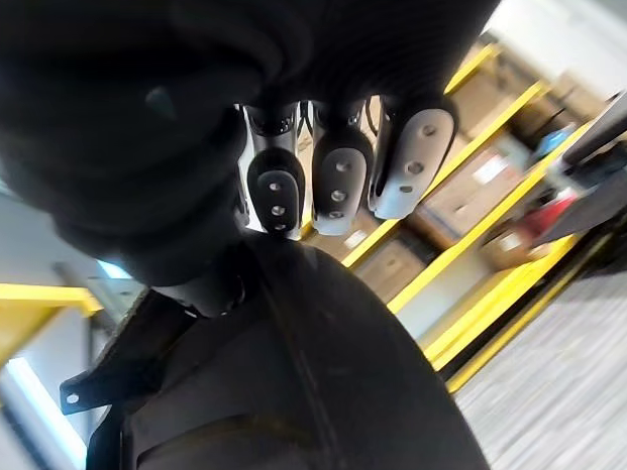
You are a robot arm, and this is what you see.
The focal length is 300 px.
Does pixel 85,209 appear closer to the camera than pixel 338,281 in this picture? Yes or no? Yes.
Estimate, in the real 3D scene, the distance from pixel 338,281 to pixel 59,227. 7.4 cm.
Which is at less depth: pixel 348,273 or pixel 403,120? Pixel 403,120.
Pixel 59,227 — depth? 6.6 cm.
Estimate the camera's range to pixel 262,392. 8.4 cm.
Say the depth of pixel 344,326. 8.5 cm.
